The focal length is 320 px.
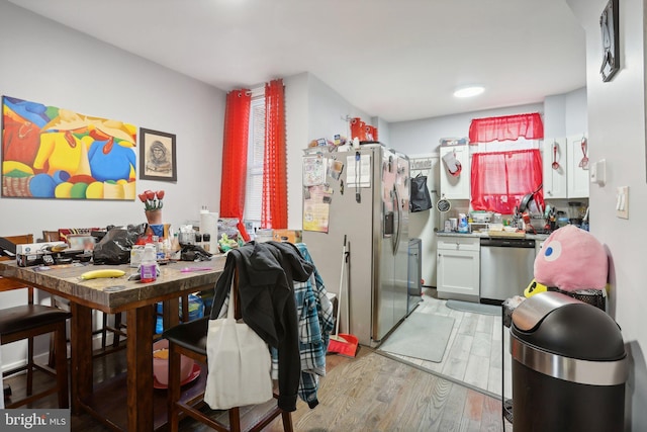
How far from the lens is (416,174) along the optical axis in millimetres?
4906

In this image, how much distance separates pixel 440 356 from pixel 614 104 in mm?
2103

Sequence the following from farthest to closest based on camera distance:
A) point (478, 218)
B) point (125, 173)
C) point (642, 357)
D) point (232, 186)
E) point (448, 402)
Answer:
point (478, 218)
point (232, 186)
point (125, 173)
point (448, 402)
point (642, 357)

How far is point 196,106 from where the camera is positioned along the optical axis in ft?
11.8

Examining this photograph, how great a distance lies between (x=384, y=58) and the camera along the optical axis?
3086 millimetres

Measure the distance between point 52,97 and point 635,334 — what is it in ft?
12.2

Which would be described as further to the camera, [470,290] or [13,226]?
[470,290]

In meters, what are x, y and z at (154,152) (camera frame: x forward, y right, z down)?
(3.17, -1.69, -0.63)

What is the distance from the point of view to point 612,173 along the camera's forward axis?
1334 millimetres

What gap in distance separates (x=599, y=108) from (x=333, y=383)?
219 centimetres

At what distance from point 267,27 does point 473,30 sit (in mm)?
1696

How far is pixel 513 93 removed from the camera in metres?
3.98

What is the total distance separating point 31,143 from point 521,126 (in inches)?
207

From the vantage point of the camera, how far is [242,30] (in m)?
2.62

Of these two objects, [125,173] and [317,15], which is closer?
[317,15]

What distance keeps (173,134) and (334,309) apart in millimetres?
2442

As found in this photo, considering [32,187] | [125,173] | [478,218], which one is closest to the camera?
[32,187]

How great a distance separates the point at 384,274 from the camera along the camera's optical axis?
2.91m

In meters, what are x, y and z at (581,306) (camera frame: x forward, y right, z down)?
(1.09, 0.89, 0.31)

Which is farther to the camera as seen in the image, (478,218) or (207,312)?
(478,218)

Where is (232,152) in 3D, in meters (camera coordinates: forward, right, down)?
(3.79, -1.09, -0.76)

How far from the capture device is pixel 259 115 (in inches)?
150

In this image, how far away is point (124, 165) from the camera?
2.92 metres
